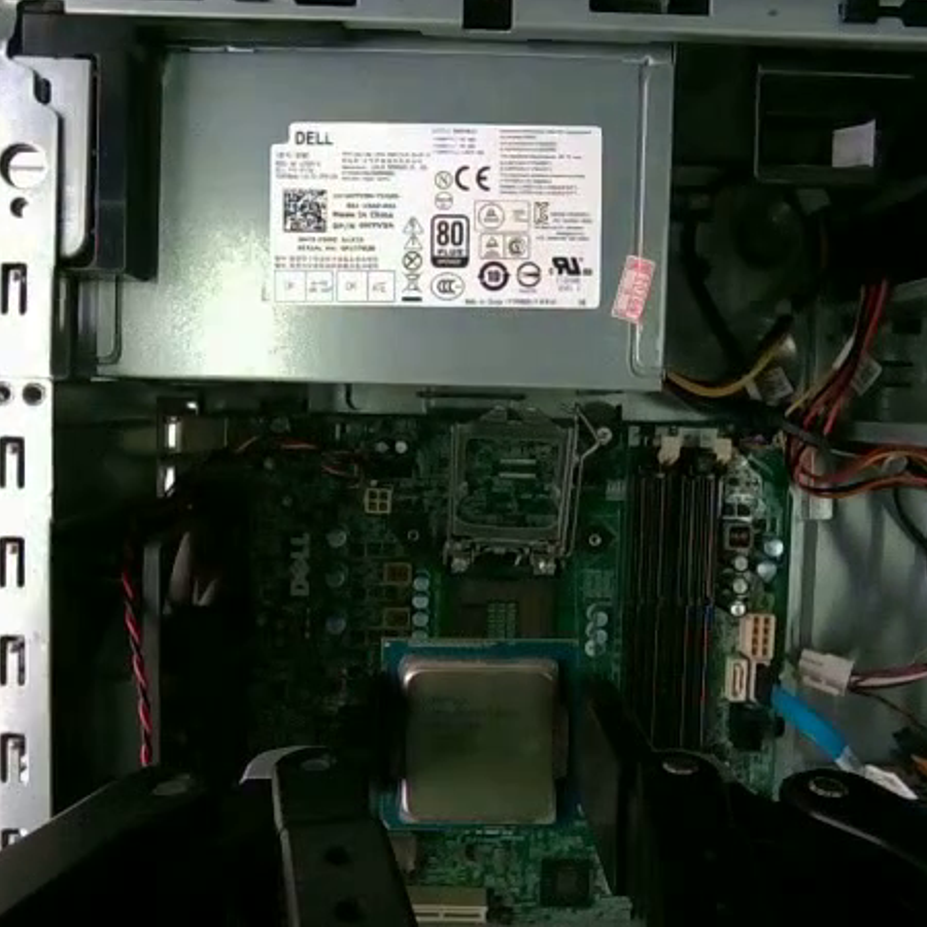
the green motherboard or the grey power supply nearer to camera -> the grey power supply
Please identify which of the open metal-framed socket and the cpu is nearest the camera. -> the cpu
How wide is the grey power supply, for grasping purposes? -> 7.9 cm
